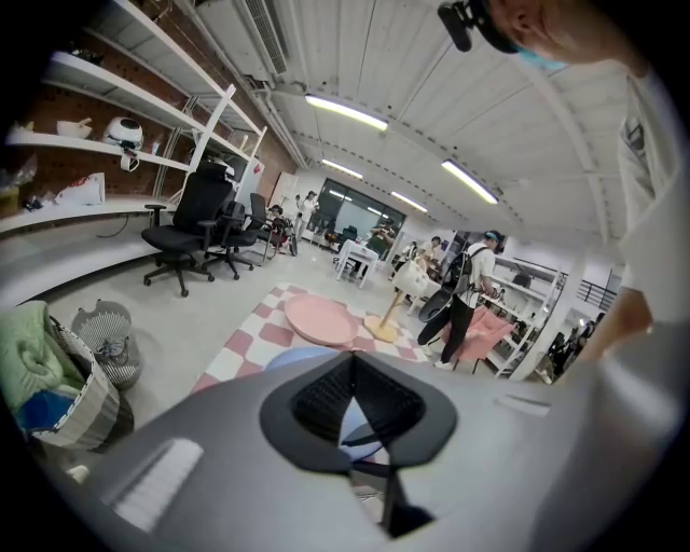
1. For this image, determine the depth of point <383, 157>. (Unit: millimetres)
Depth: 3200 mm.
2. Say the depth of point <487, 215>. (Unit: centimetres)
It's roughly 310 cm from the lens.
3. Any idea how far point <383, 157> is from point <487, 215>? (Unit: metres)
Around 2.88 m, point to point.
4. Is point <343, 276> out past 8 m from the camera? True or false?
False
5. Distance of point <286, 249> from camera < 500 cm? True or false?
True
